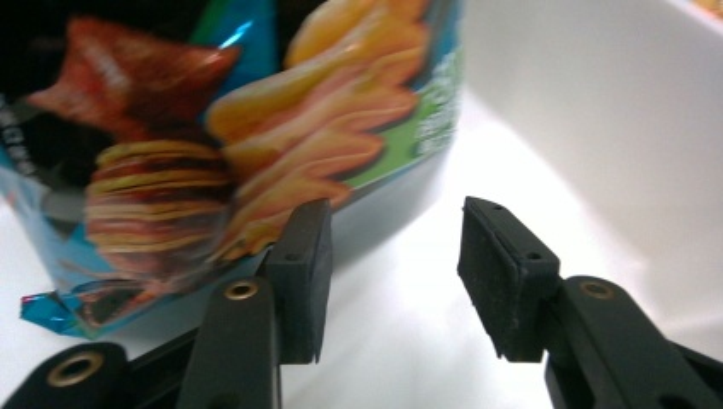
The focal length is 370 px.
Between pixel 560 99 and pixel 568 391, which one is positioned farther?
pixel 560 99

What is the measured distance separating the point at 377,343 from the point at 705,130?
131mm

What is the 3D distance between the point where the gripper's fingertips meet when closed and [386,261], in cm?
3.7

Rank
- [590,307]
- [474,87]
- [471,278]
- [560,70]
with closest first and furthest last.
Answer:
[590,307], [471,278], [560,70], [474,87]

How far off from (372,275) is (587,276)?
0.084m

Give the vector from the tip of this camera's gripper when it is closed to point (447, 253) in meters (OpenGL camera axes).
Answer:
(0.026, -0.012, -0.039)

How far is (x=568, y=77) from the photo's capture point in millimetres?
151

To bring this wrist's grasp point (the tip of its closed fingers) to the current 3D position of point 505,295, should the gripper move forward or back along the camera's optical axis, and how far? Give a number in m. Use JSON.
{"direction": "back", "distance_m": 0.037}

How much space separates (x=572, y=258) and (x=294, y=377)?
124 millimetres

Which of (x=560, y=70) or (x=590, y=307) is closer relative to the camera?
(x=590, y=307)

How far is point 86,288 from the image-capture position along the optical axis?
0.090 metres

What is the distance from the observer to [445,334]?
0.448 ft

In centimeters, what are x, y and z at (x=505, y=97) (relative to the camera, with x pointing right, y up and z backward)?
(7.0, 5.2, -18.0)

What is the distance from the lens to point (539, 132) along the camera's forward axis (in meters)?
0.172

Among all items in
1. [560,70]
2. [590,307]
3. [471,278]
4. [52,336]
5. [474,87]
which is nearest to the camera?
[590,307]

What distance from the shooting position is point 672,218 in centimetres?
14.2

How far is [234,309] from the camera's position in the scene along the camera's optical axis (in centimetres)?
6.2

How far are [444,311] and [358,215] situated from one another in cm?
5.0

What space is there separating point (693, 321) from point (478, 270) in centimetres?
12.2

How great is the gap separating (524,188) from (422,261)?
0.215 ft

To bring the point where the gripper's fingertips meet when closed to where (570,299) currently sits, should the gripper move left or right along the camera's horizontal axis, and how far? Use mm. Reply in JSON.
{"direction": "right", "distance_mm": 27}

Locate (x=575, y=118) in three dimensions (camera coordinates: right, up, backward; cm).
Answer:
(9.0, 3.7, -15.6)

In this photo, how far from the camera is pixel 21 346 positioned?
117mm

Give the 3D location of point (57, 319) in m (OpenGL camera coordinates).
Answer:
(-0.099, -0.037, -0.119)

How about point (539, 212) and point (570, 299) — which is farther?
point (539, 212)

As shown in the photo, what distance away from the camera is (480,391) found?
129mm

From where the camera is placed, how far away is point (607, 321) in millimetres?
59
